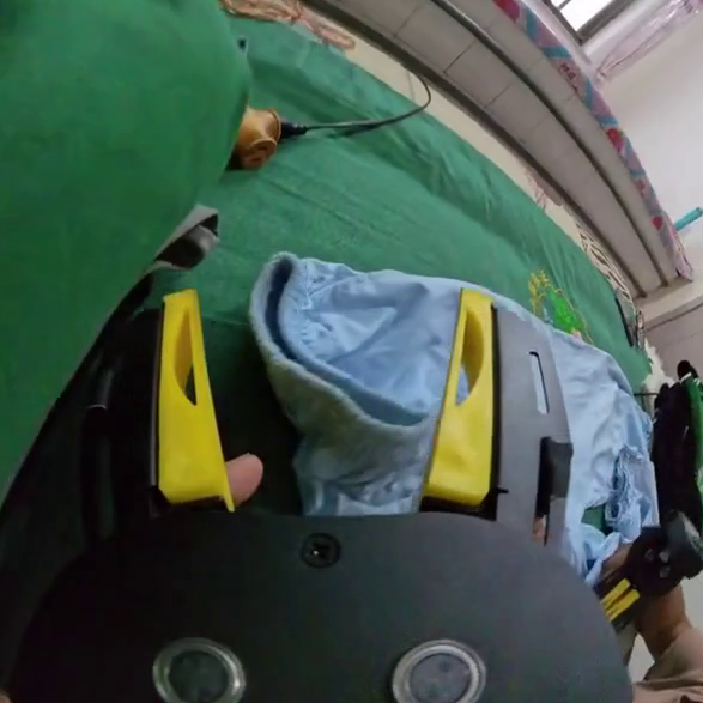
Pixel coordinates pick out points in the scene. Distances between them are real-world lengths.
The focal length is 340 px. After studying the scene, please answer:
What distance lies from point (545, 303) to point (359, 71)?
572mm

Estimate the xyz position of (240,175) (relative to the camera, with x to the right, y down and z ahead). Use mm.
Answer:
(-113, -176, 298)

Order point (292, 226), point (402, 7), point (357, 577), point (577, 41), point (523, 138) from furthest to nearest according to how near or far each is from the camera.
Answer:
point (577, 41) > point (523, 138) > point (402, 7) > point (292, 226) > point (357, 577)

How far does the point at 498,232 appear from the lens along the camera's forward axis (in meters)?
0.587

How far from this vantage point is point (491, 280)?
1.649 ft

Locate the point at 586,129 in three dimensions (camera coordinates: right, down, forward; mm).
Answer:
(1174, -1002, 1164)

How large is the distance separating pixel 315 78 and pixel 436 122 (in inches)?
11.59

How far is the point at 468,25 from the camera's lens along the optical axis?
0.834 meters

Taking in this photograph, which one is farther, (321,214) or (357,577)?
(321,214)

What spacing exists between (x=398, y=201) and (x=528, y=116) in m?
1.359

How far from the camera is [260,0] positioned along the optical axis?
0.383 metres

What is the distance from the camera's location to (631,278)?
7.329ft

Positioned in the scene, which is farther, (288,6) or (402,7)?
(402,7)

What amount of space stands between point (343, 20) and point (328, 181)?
1.104 metres

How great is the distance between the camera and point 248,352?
0.834ft

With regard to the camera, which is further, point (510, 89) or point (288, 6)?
point (510, 89)

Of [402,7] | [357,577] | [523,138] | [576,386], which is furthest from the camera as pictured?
[523,138]

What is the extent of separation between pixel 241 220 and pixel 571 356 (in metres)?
0.629

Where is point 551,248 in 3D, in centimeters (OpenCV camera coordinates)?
(48.9, -22.9, 70.8)

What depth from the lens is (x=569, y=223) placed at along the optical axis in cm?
98.3

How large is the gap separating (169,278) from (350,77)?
477 mm

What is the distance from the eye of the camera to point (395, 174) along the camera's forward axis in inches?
18.19

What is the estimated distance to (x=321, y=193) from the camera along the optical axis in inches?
13.78
